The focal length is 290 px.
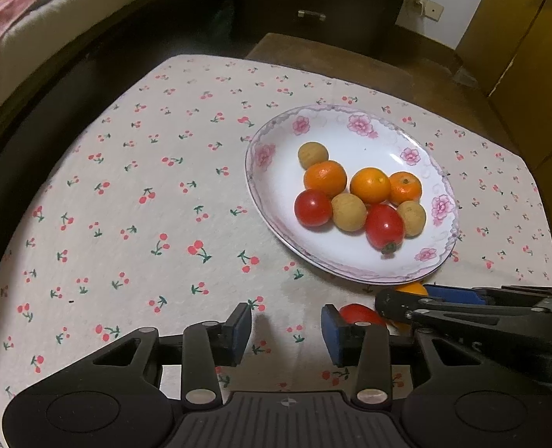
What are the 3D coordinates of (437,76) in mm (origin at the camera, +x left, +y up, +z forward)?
(-733, 701, 1065)

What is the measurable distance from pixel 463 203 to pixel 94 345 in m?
0.367

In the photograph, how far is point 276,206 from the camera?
8.63 inches

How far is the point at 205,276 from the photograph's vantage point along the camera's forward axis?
19.9 centimetres

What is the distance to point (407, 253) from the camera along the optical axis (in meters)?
0.215

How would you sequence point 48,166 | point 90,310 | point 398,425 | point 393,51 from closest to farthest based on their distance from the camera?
point 398,425 → point 90,310 → point 48,166 → point 393,51

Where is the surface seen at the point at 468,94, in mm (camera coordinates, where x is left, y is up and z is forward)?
(-845, 599, 990)

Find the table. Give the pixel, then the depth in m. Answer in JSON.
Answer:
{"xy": [95, 198], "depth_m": 0.216}

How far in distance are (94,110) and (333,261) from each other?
0.347m

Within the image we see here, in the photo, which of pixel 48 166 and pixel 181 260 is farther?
pixel 48 166

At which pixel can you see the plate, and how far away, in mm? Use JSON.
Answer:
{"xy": [266, 153], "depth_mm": 238}

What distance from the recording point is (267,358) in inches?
6.91

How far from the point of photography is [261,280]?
8.00 inches

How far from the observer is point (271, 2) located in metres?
0.763

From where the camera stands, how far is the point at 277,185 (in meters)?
0.234

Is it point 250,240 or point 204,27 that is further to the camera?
point 204,27

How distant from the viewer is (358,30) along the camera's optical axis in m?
0.813

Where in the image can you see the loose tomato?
(361, 315)

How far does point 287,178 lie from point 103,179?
16.6 centimetres

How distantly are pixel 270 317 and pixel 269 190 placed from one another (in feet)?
0.314
